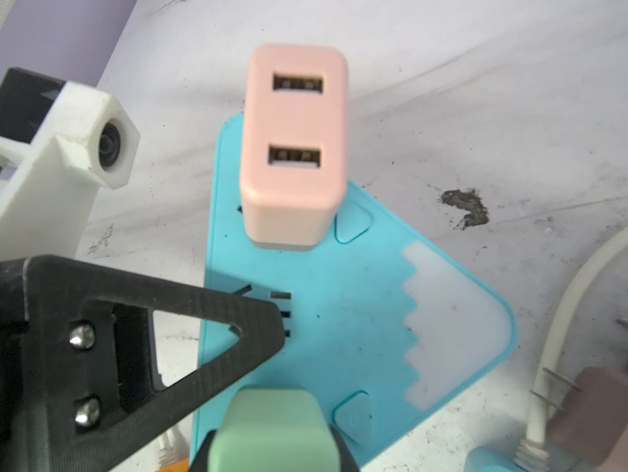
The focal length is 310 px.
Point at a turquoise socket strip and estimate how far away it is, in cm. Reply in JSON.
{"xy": [399, 327], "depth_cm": 11.0}
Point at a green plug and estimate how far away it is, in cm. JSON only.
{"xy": [273, 457], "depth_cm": 5.9}
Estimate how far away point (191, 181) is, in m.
0.332
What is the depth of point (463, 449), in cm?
17.8
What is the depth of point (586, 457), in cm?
14.0
